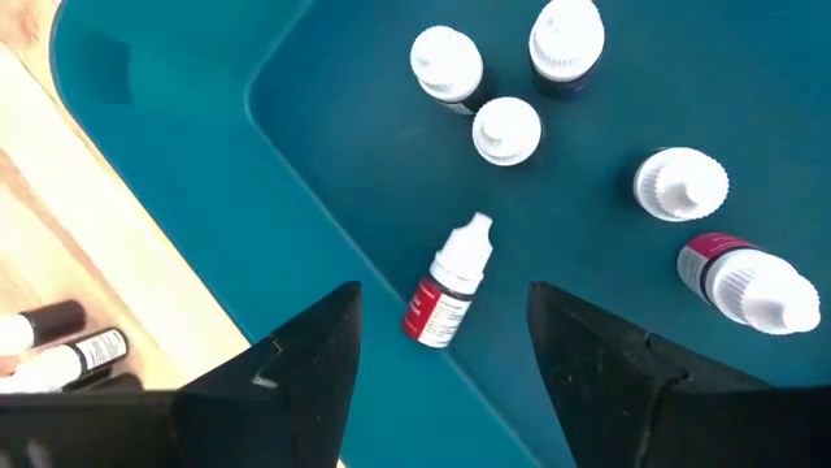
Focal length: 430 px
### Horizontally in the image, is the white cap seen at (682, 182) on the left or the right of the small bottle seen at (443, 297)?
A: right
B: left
A

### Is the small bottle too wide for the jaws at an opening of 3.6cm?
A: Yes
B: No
B

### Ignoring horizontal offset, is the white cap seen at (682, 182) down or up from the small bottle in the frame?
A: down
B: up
B

